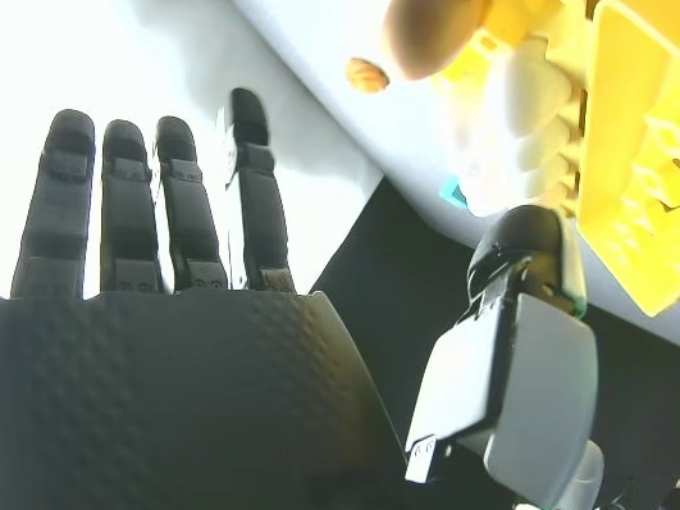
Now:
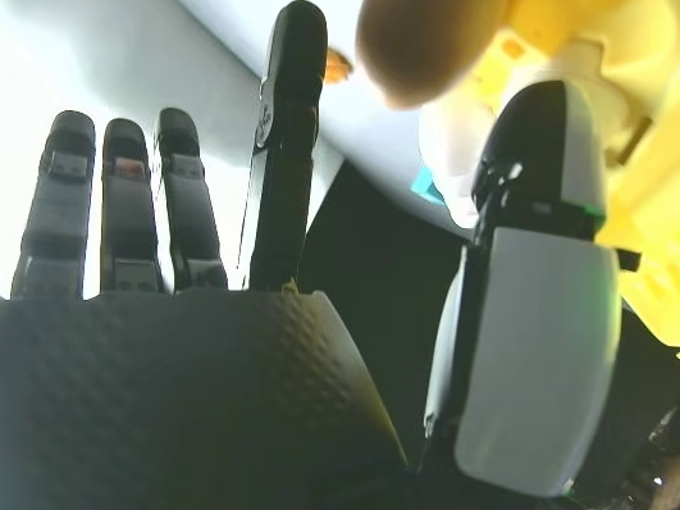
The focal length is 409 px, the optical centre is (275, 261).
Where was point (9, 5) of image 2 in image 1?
[134, 20]
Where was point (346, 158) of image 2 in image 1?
[384, 173]
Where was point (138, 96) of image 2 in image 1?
[216, 98]
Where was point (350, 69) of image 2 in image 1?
[387, 81]
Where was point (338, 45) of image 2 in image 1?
[377, 60]
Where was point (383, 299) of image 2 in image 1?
[410, 310]
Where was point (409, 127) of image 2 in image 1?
[434, 134]
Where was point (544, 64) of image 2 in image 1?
[510, 55]
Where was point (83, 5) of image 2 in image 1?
[185, 25]
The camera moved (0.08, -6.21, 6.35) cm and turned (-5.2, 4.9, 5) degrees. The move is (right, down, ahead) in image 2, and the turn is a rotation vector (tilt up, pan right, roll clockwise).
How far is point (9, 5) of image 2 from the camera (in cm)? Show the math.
Same point in image 1: (134, 20)
Lens distortion: too large to triangulate
Depth by eye ≈ 24.6 cm
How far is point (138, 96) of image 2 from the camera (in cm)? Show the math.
Same point in image 1: (216, 98)
Lens distortion: small
Corrected for the turn = (216, 98) rotated by (5.2, -4.9, -5) degrees = (160, 58)
Shift in y = 58 - 96 = -38 px
Pixels from centre = 58 - 261 = -203 px
Depth = (focal length · move down - pixels from centre · move ahead) / shift = (409 · (-6.21) - (-203) · 6.35) / (-38) = (-2539.89 - (-1289.05)) / (-38) = -1250.84 / (-38) = 32.9 cm
